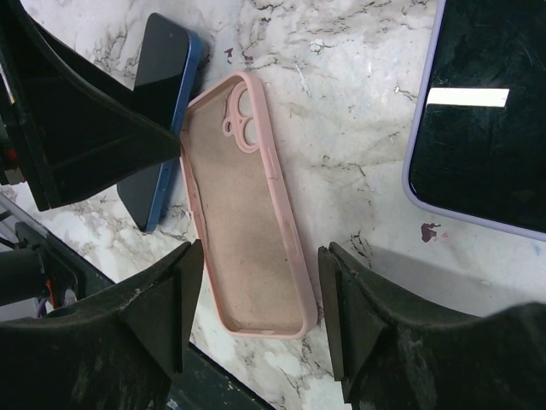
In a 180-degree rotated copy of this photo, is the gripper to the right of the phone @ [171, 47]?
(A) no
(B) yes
(A)

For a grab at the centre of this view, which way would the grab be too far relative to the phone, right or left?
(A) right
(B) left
(A)

